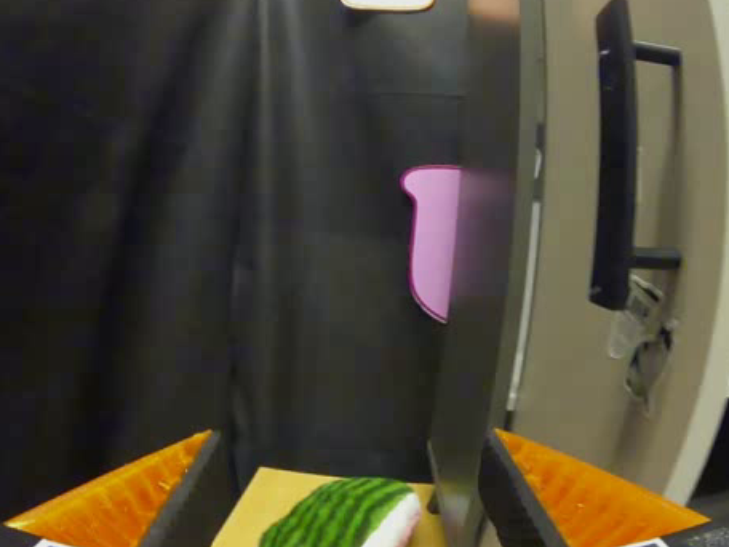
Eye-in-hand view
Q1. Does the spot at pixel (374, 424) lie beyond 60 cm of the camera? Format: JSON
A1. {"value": true}

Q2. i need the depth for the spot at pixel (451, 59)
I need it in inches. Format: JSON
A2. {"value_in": 32.8}

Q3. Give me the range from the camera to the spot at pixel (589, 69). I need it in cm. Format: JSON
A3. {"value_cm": 28.4}

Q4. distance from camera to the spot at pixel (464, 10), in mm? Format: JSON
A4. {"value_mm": 816}

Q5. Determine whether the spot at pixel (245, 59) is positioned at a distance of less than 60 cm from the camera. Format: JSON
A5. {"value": false}

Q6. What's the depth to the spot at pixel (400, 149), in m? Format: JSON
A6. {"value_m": 0.866}

